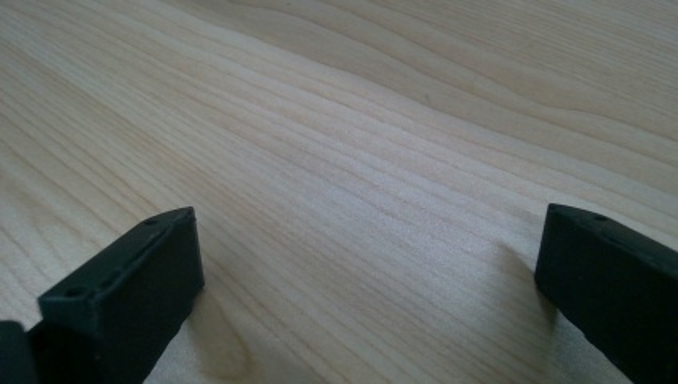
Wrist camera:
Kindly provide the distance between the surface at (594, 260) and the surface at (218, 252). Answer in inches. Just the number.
3.6
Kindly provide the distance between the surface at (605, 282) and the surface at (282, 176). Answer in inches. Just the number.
3.4
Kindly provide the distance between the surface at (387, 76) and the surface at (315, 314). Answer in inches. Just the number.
3.5
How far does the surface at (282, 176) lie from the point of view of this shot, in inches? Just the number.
4.4
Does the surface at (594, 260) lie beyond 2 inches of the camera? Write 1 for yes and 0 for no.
1
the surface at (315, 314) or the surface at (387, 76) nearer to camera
surface at (315, 314)
